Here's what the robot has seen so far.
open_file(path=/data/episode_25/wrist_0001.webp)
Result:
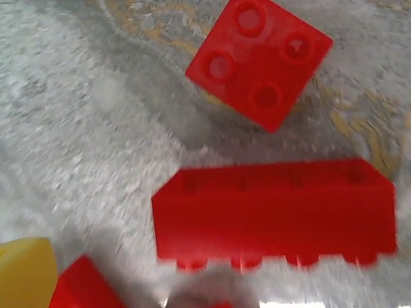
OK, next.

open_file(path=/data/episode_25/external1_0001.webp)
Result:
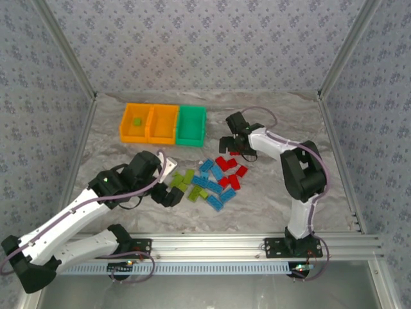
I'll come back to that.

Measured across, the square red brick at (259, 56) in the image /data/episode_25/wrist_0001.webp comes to 3 centimeters.
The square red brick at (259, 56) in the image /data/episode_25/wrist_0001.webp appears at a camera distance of 10 centimeters.
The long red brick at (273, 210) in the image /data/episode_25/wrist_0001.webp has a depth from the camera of 10 centimeters.
